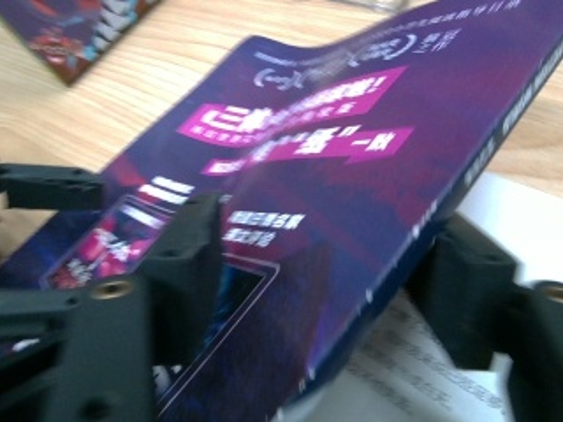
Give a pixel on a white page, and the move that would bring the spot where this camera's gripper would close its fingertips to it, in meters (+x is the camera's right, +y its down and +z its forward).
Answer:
[558,238], offset (0.098, 0.002, 0.034)

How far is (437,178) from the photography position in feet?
0.270

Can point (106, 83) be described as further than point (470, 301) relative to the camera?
Yes

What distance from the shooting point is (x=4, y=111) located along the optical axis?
0.903 feet

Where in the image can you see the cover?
[366,150]

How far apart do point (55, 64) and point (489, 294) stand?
0.953 ft

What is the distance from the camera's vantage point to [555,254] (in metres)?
0.143

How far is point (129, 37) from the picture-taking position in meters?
0.285

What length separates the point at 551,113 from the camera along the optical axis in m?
0.174

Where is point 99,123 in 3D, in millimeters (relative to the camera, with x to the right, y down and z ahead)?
(-117, -56, 243)

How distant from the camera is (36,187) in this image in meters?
0.164

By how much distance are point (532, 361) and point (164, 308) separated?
0.067 meters

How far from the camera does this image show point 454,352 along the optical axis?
0.081 meters

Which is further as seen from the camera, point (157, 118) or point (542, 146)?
point (157, 118)

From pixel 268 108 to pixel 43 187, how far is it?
11.4cm

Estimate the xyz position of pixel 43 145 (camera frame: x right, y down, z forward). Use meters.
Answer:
(-0.155, -0.043, 0.246)

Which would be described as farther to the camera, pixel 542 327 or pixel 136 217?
pixel 136 217

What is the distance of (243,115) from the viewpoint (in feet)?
0.685
